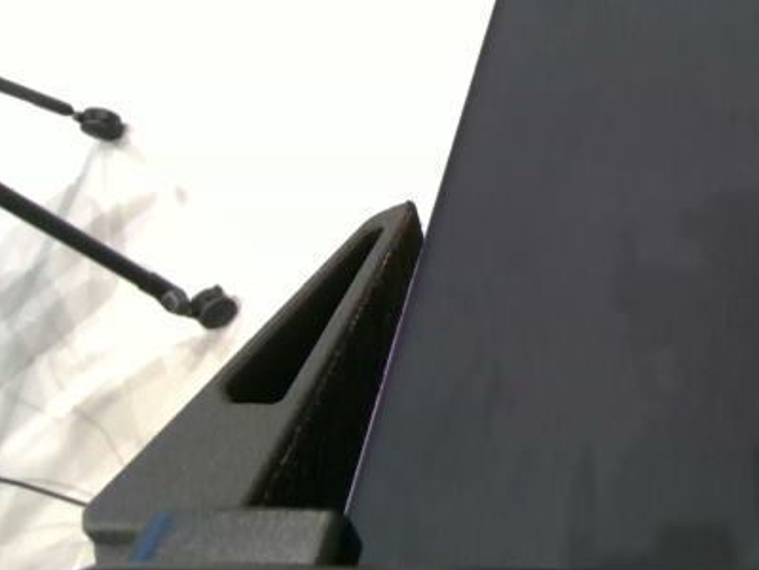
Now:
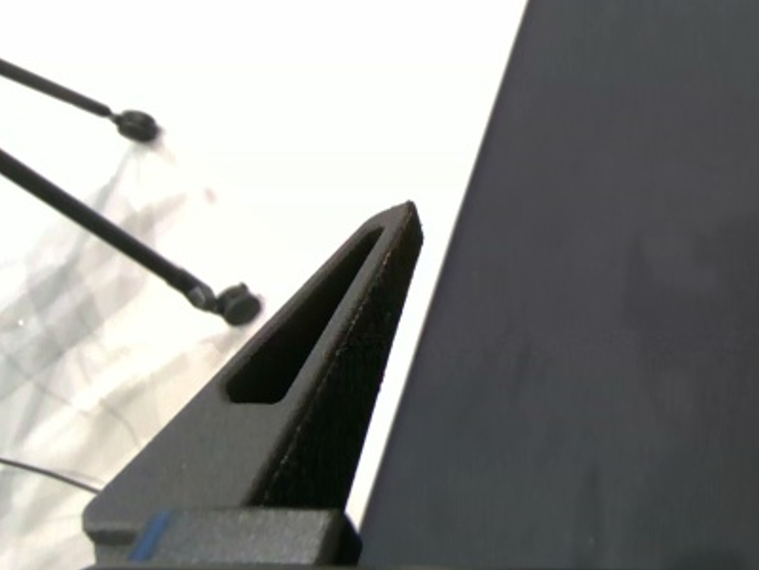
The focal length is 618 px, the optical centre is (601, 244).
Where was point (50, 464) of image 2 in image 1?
[25, 473]
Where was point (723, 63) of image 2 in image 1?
[693, 75]
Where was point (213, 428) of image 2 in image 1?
on the gripper
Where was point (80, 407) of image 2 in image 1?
[54, 414]
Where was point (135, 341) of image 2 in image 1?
[109, 345]
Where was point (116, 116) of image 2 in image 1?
[78, 114]
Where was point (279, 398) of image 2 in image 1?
on the gripper
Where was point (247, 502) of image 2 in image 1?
on the gripper
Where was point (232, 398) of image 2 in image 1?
on the gripper
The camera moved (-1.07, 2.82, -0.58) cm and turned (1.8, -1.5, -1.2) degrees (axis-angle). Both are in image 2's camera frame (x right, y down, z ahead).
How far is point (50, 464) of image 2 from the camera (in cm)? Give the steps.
In image 1: (25, 473)
Lens distortion: small
Without the rotation = (25, 473) rotated by (-1.8, 1.5, 1.2) degrees = (43, 478)
Parallax in y = 478 - 464 = 14 px
Pixels from centre = 478 - 244 = 234 px
Depth = (focal length * move down - pixels from centre * move ahead) / parallax = (618 * 2.82 - 234 * (-0.58)) / 14 = (1742.76 - (-135.72)) / 14 = 1878.48 / 14 = 134.2 cm
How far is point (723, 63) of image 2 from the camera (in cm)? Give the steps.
In image 1: (693, 75)
Lens distortion: small
Without the rotation = (693, 75) rotated by (-1.8, 1.5, 1.2) degrees = (712, 97)
Parallax in y = 97 - 63 = 34 px
Pixels from centre = 97 - 244 = -147 px
Depth = (focal length * move down - pixels from centre * move ahead) / parallax = (618 * 2.82 - (-147) * (-0.58)) / 34 = (1742.76 - 85.26) / 34 = 1657.5 / 34 = 48.8 cm
